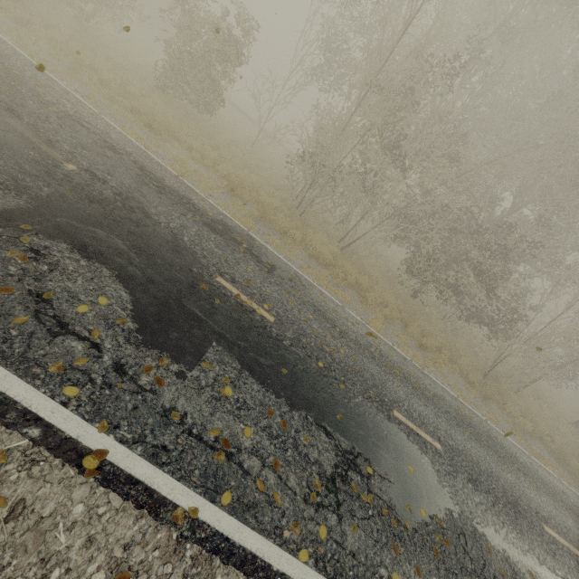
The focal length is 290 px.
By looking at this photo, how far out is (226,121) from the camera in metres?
20.7

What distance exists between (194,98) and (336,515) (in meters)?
17.8

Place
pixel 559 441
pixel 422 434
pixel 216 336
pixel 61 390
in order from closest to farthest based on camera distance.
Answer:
pixel 61 390, pixel 216 336, pixel 422 434, pixel 559 441

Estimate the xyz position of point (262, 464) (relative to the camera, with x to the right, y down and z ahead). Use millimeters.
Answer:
(-350, 2296, 3797)

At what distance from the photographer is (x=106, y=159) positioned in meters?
6.78

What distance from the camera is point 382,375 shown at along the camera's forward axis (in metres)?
7.61

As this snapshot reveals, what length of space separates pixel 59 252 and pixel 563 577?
37.4ft

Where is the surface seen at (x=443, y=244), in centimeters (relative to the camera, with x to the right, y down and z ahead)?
(840, -244, 1576)

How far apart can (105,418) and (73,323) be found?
4.19 ft

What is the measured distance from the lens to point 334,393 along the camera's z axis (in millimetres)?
5758

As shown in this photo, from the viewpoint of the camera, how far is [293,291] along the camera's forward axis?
7992mm

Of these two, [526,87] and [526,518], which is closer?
[526,518]

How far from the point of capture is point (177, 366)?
13.2 ft

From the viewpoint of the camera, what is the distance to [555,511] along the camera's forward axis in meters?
8.23

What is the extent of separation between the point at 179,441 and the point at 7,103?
758 centimetres

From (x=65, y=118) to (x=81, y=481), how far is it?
8144 mm

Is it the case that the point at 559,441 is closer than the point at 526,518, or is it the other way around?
the point at 526,518

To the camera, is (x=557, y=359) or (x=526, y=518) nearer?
(x=526, y=518)

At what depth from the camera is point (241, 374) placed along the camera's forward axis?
461 cm

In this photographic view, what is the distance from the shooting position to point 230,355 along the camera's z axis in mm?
4750

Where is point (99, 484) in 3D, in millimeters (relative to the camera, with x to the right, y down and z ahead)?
(-1827, 1870, 2777)

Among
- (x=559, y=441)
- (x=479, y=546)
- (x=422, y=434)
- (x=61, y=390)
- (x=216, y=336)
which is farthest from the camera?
(x=559, y=441)

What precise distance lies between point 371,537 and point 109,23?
31334 millimetres
